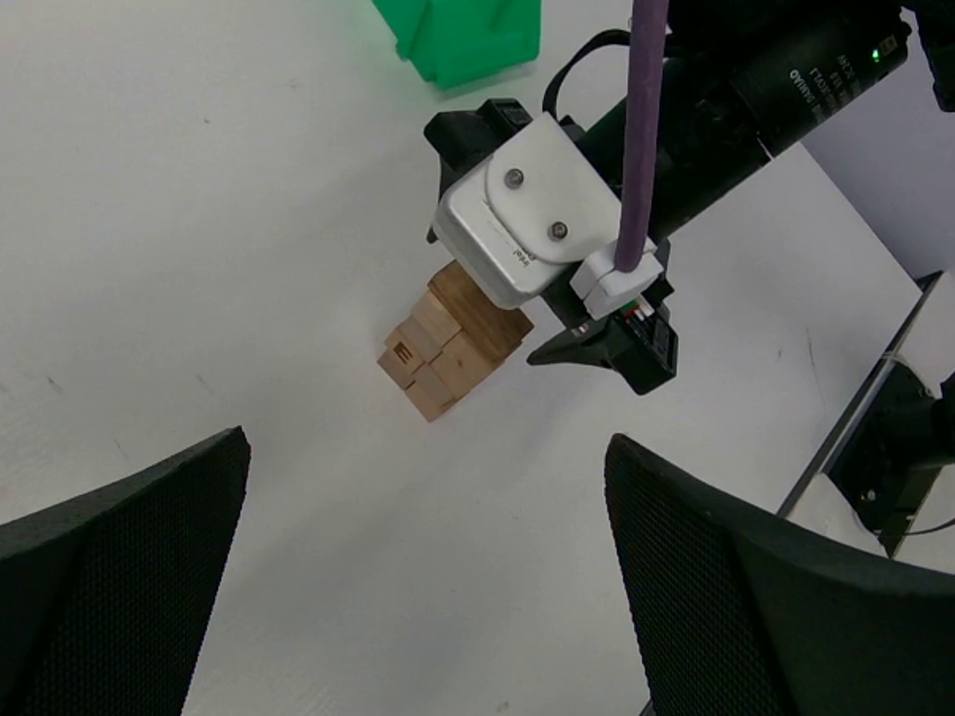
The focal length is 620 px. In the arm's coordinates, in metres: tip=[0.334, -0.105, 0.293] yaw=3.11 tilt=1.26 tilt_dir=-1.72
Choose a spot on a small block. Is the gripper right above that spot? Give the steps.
Small block: at (391, 364)
Where the gripper would land: (290, 541)
Error right in the picture ≈ 0.057 m
Error up in the picture ≈ 0.125 m
Picture right, in the arm's axes = (cos(yaw), sin(yaw)) = (cos(3.11), sin(3.11)) = (-1.000, 0.032)
Picture up, in the arm's axes = (-sin(yaw), cos(yaw)) = (-0.032, -1.000)
Move = error right × picture right + error up × picture up = 0.057 × (-1.000, 0.032) + 0.125 × (-0.032, -1.000) = (-0.061, -0.123) m
New position = tip + move = (0.334, -0.105) + (-0.061, -0.123) = (0.273, -0.228) m
Distance to move = √((-0.061)² + (-0.123)²) = 0.137 m
Lined up (within 0.02 m)? 0.137 ≥ 0.02, so no
